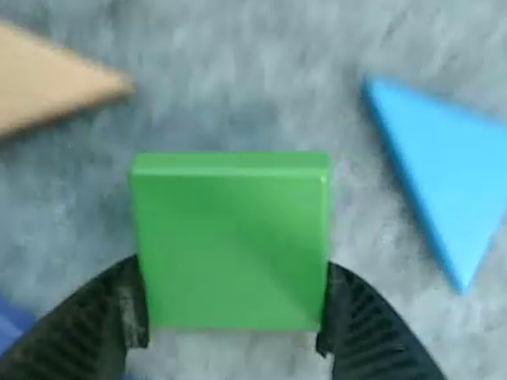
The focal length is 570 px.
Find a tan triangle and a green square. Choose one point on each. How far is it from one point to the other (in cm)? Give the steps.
Tan triangle: pixel (5, 80), depth ≈ 10.7 cm
Green square: pixel (231, 225), depth ≈ 10.3 cm
Offset in the image plane ≈ 4.9 cm
Depth offset = 10.7 - 10.3 = 0.4 cm
Total distance = sqrt(offset in the image plane^2 + depth offset^2) = sqrt(4.9^2 + 0.4^2) = 4.9 cm
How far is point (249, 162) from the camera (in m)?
0.101
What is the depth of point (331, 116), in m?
0.117
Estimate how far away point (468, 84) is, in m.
0.116
